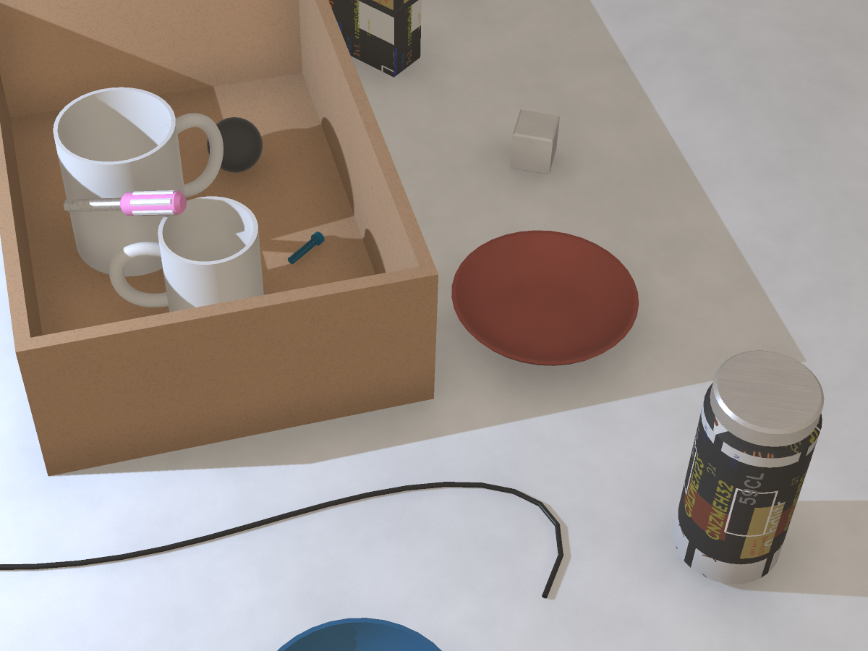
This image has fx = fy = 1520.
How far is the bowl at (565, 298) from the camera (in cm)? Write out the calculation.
Physical span ≈ 13.2 cm
Edge pixels: (451, 293), (638, 302)
Span in the image = √((638 - 451)² + (302 - 293)²) = 187 px
Depth = focal length · physical span / span in the image = 1520 · 13.2 / 187 = 107.3 cm
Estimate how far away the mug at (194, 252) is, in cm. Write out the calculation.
Physical span ≈ 10.6 cm
Edge pixels: (109, 268), (259, 241)
Span in the image = √((259 - 109)² + (268 - 241)²) = 152 px
Depth = focal length · physical span / span in the image = 1520 · 10.6 / 152 = 106.0 cm
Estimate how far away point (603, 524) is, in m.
0.971
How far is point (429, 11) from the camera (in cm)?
134.6
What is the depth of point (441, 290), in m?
1.111
